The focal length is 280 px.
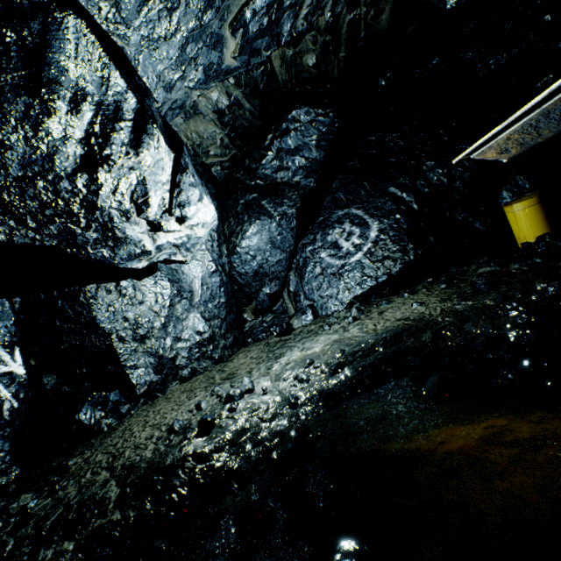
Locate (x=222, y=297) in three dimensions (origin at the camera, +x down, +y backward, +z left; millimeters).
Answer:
(482, -7906, 1643)

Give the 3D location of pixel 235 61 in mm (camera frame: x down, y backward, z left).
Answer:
(-3941, -5055, 813)

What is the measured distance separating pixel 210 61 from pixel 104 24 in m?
1.89

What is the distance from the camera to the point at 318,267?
340 inches

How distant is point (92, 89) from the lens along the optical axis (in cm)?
249

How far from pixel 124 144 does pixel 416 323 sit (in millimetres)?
5273

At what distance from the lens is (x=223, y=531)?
2.63m

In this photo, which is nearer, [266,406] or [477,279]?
[266,406]

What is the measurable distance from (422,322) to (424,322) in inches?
1.3

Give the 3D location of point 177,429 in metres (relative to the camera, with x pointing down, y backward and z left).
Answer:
(2.22, -4.20, 1.54)

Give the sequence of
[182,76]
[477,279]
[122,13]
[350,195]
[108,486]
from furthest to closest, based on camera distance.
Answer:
[350,195] > [477,279] > [182,76] > [108,486] > [122,13]

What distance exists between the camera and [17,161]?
7.50 ft

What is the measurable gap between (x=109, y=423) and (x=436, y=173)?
9.77 meters

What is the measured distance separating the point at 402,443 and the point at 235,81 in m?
7.17

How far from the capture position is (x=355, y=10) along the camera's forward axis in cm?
579

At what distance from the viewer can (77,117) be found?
8.09 ft

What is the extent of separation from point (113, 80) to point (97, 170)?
850mm

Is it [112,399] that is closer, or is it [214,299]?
[112,399]

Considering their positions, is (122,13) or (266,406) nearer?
(122,13)

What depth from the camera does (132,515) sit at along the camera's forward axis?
9.89 feet

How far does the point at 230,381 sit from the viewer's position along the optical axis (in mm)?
5742

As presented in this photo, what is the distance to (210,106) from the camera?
6484mm

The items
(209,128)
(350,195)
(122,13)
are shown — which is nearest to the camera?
(122,13)
